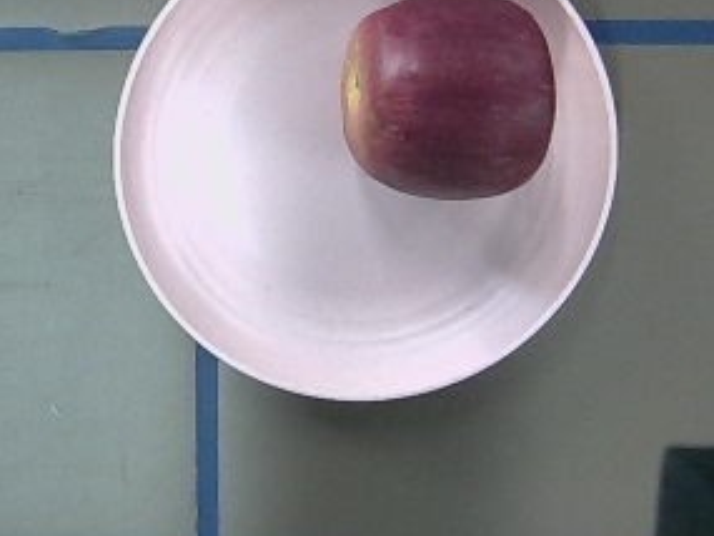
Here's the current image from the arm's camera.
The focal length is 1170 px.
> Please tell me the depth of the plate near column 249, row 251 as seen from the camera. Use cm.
Maybe 48.4 centimeters.
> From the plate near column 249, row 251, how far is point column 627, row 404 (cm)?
Around 17.7 centimeters, point to point.
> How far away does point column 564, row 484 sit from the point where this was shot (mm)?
The camera is 532 millimeters from point column 564, row 484.
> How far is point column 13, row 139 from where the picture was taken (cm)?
Close to 47.1 centimeters.
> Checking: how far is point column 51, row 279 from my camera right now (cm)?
About 48.8 centimeters.
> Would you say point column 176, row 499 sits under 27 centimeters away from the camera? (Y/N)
N
